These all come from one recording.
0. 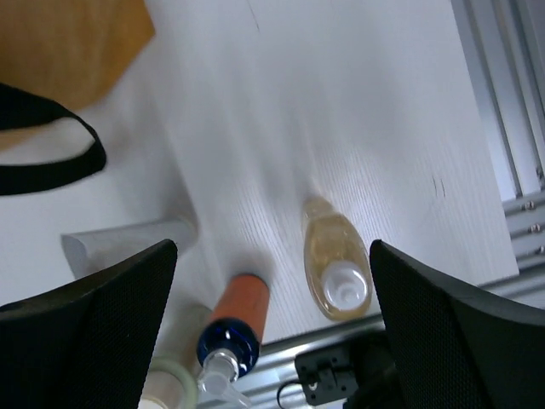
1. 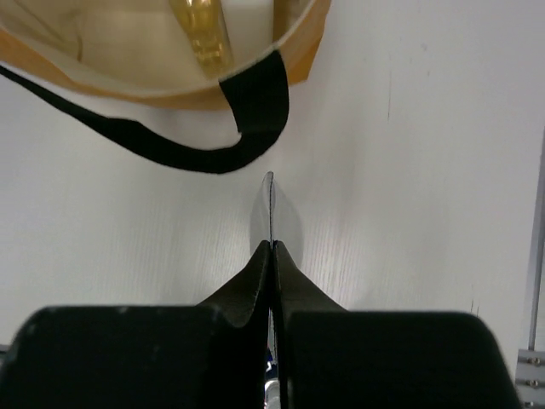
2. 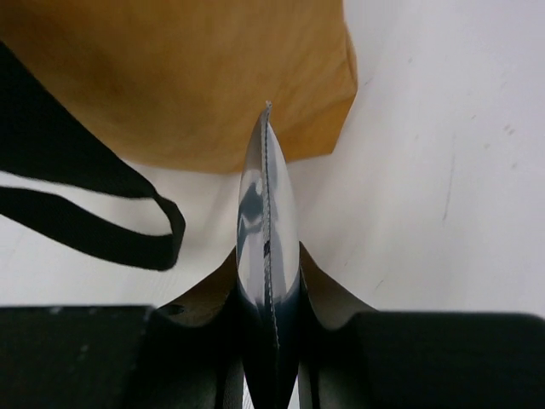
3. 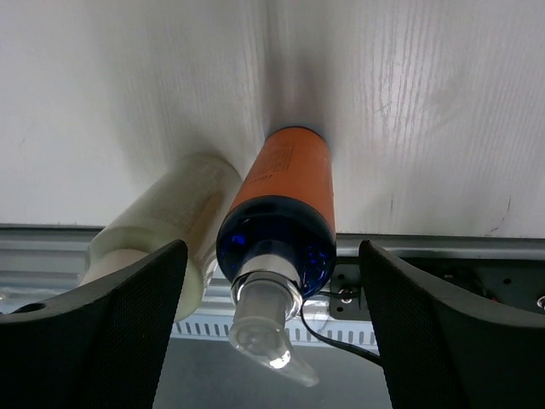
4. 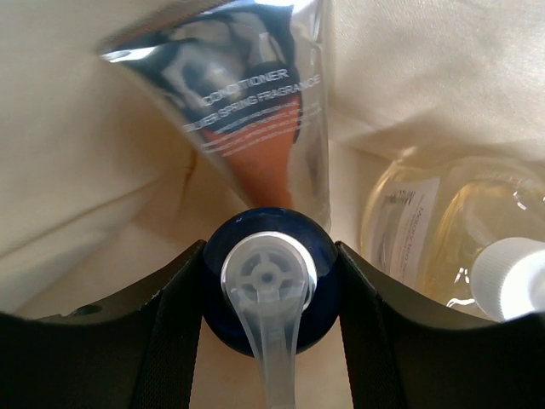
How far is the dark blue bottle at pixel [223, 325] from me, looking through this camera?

116 mm

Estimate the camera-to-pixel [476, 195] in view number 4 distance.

134 mm

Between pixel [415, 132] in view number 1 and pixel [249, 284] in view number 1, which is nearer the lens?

pixel [249, 284] in view number 1

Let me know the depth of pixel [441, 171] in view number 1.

436 mm

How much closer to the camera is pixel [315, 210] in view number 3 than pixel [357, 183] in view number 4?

114 mm

